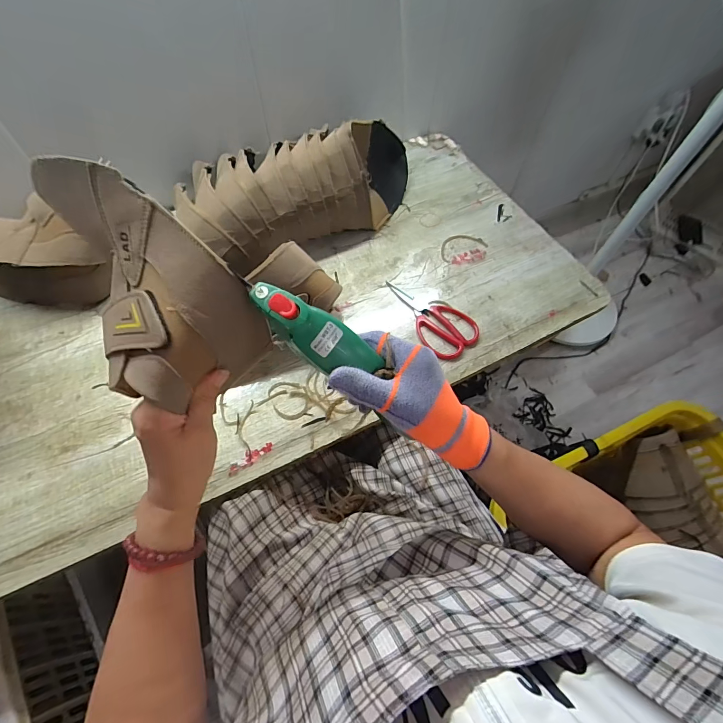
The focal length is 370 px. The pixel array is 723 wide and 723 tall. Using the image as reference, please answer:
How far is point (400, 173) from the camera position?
32.01 inches

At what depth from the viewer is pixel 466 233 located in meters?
0.77

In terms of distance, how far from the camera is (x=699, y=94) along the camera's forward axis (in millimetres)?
1269

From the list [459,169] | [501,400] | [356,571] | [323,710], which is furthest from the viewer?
[501,400]

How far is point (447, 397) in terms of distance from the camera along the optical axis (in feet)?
0.99

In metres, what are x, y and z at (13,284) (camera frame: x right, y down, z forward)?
(-0.585, -0.130, 0.616)

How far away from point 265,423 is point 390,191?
0.57 meters

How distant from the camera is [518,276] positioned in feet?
2.33

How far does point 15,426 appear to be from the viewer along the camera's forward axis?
533mm

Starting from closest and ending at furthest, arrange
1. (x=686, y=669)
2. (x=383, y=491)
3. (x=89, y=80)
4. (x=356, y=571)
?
(x=686, y=669) < (x=356, y=571) < (x=383, y=491) < (x=89, y=80)

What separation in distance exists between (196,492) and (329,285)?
356 mm

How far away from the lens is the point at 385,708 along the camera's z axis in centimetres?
18.5

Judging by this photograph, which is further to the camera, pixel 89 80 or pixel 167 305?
pixel 89 80

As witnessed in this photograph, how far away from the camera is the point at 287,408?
556 mm

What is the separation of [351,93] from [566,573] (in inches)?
35.13

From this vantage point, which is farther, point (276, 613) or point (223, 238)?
point (223, 238)

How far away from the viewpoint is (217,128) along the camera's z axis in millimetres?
731

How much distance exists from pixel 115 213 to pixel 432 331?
1.558ft

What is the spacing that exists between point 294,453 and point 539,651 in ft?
1.22

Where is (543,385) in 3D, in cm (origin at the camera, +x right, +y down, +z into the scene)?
(58.2, 7.8, 117.1)

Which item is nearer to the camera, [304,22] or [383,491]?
[383,491]

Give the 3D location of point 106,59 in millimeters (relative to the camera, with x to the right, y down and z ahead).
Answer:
(-431, -510, 619)

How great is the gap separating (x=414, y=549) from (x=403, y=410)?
16.1 centimetres
